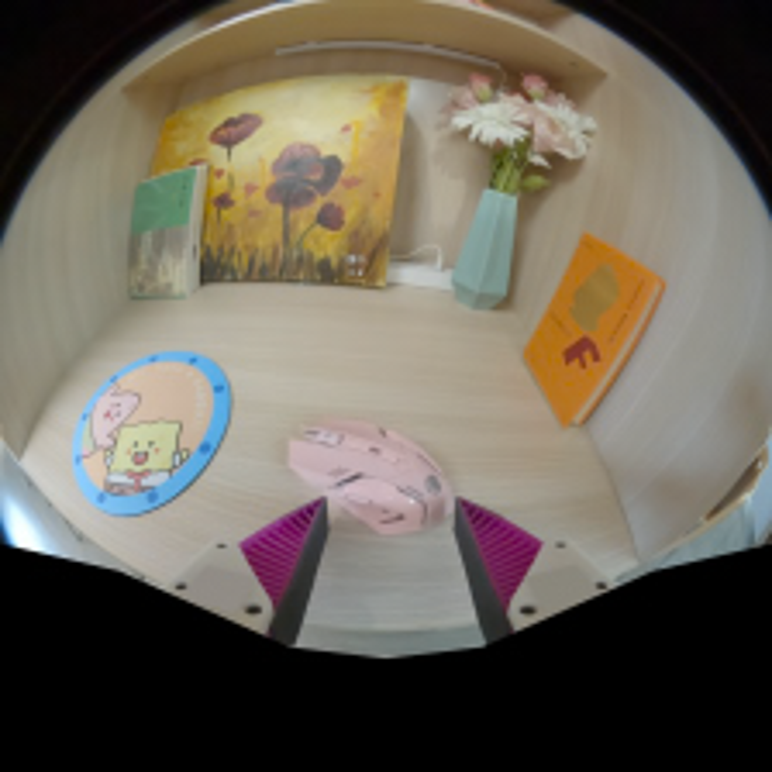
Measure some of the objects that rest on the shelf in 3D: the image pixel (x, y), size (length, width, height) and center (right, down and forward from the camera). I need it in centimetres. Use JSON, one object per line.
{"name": "pink computer mouse", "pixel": [373, 473], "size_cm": [11.5, 5.8, 4.0], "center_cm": [-1.0, 6.2, 20.0]}

